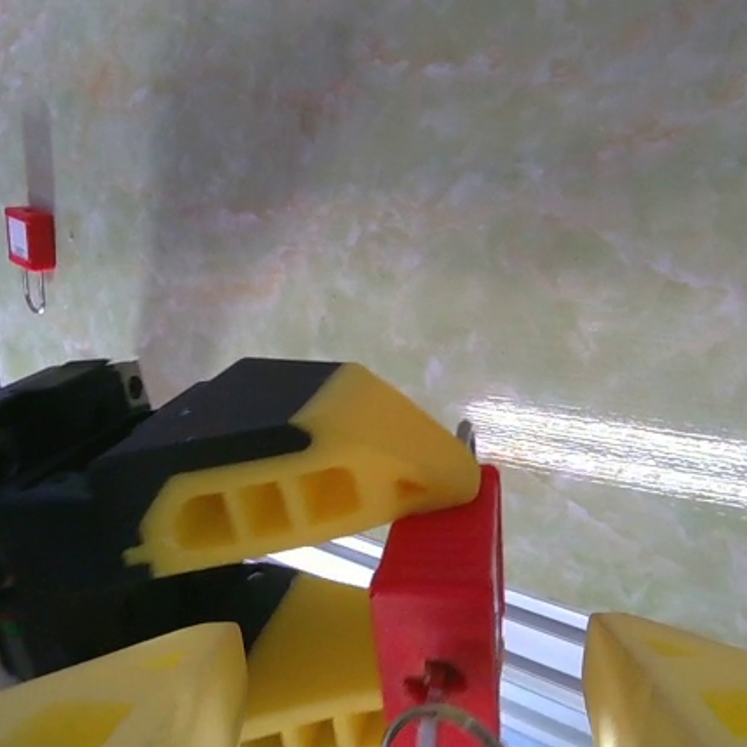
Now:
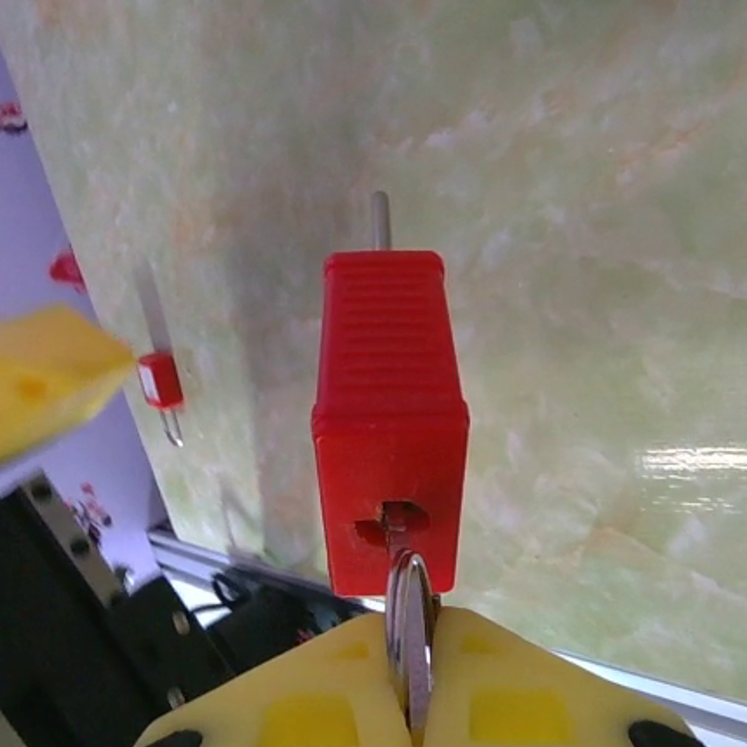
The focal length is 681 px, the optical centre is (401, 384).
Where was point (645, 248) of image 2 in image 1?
[606, 220]
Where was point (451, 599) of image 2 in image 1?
hidden
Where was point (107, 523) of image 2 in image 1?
out of view
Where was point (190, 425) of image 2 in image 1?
[56, 293]
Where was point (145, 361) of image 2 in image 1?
[16, 214]
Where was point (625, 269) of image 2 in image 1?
[584, 234]
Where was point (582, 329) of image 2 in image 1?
[529, 279]
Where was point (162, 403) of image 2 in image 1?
[32, 264]
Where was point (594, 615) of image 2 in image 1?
hidden
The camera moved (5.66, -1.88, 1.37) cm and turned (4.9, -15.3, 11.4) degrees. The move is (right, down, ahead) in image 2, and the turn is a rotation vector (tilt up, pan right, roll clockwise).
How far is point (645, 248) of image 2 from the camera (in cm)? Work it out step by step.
In image 1: (606, 220)
Lens distortion: small
Corrected for the turn = (606, 220) rotated by (-4.9, 15.3, -11.4) degrees = (782, 205)
Parallax in x = 782 - 645 = 137 px
Pixels from centre = 782 - 401 = 381 px
Depth = (focal length × move right - pixels from centre × move ahead) / parallax = (681 × 5.66 - 381 × 1.37) / 137 = (3854.46 - 521.97) / 137 = 3332.49 / 137 = 24.3 cm
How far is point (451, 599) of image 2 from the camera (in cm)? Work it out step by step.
In image 1: hidden, so can't triangulate
Depth ≈ 40.0 cm
